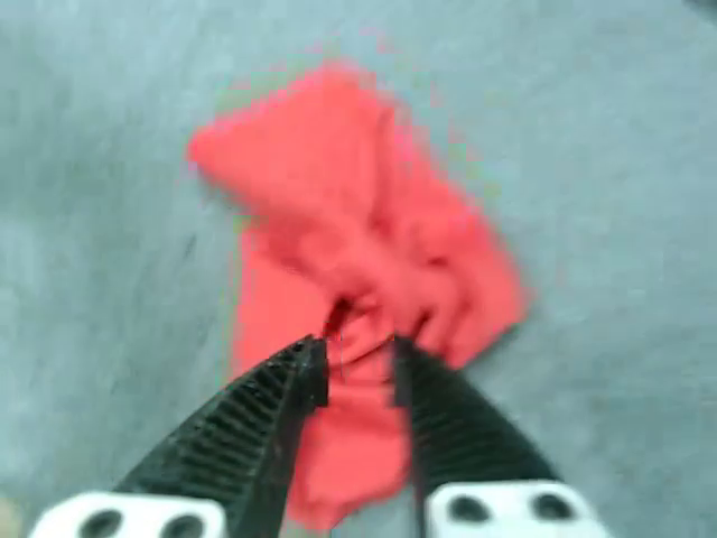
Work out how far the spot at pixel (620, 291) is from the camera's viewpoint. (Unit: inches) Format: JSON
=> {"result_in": 11.2}
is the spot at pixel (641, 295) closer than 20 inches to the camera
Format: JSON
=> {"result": true}
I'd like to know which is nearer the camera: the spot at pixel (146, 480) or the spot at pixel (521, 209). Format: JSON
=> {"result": "spot at pixel (146, 480)"}
